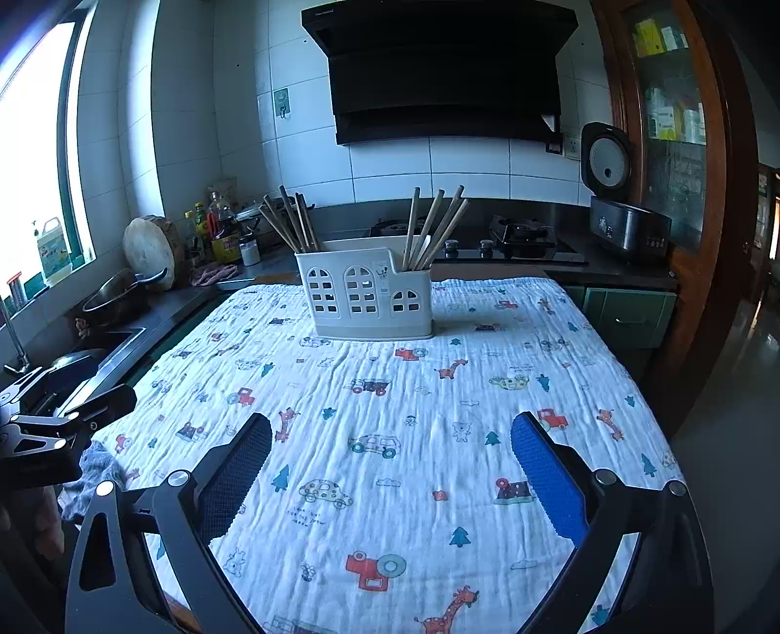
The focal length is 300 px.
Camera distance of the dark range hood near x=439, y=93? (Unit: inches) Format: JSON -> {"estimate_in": 32.8}
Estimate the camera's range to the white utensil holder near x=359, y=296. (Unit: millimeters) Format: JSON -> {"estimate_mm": 426}
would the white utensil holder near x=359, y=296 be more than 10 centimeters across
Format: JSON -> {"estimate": true}
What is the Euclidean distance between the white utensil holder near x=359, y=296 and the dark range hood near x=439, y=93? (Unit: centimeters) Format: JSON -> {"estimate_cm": 94.7}
